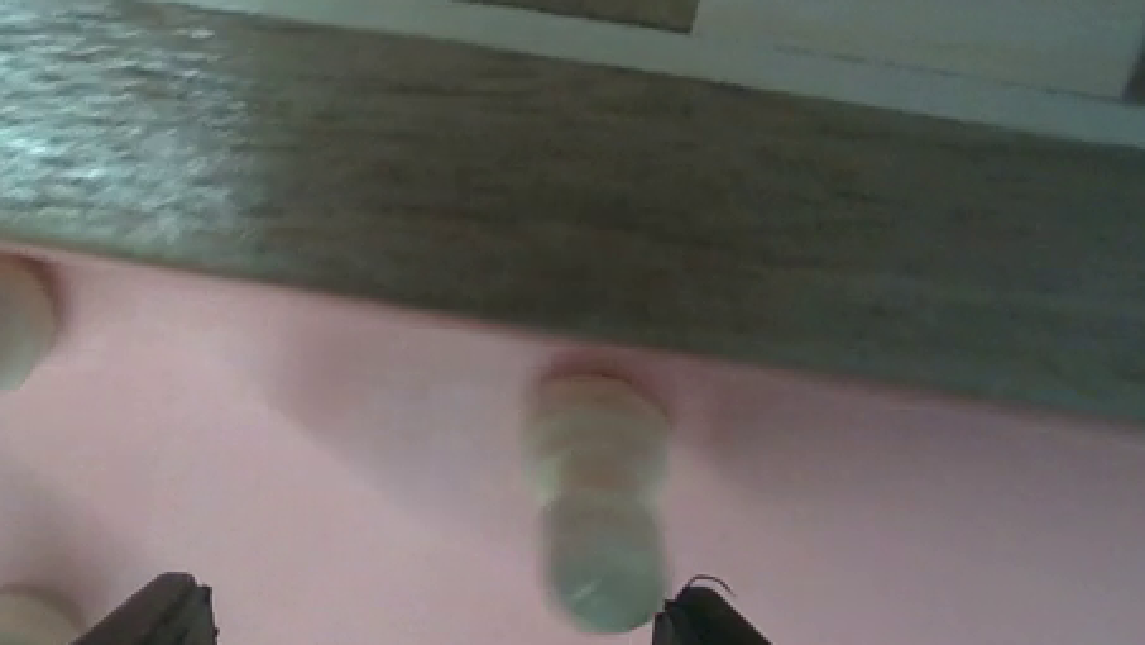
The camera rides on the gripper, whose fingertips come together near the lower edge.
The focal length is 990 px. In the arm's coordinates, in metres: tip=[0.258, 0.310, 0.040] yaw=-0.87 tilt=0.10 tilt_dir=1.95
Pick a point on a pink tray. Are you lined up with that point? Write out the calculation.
Pink tray: at (999, 585)
Where the gripper would land: (462, 496)
Offset right in the image ≈ 0.063 m
Offset up in the image ≈ -0.010 m
Image right, in the arm's axes = (cos(yaw), sin(yaw)) = (cos(-0.87), sin(-0.87)) = (0.645, -0.764)
Image up, in the arm's axes = (-sin(yaw), cos(yaw)) = (0.764, 0.645)
Move = offset right · image right + offset up · image up = 0.063 · (0.645, -0.764) + (-0.010) · (0.764, 0.645) = (0.033, -0.055) m
Target = tip + move = (0.258, 0.310) + (0.033, -0.055) = (0.291, 0.255) m
Length of the move = √(0.033² + (-0.055)²) = 0.064 m
Lined up (within 0.02 m)? 0.064 ≥ 0.02, so no
